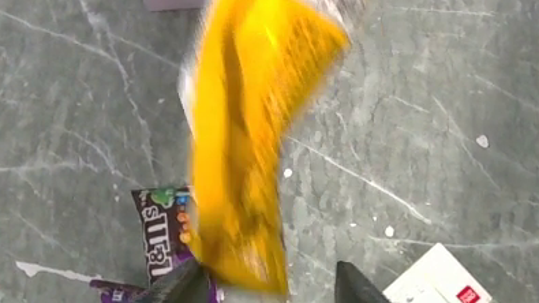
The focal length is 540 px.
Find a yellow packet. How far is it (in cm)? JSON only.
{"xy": [283, 12], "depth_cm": 11.7}
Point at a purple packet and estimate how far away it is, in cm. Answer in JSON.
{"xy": [161, 206], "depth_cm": 41.6}
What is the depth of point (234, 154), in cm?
12.1
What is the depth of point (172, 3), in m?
0.48
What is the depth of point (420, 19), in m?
0.46
